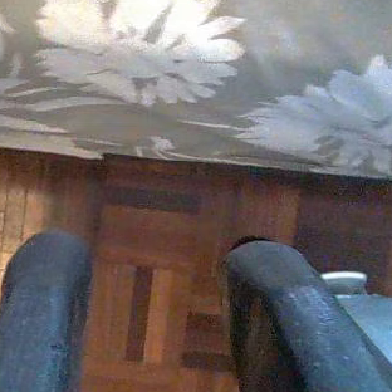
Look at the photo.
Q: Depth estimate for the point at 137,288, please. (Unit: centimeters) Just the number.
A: 65.9
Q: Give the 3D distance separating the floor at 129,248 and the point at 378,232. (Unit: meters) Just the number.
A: 0.324
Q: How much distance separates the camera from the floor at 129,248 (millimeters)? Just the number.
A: 657
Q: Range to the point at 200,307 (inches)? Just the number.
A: 26.3
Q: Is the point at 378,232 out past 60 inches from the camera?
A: No
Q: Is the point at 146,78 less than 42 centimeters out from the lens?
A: Yes
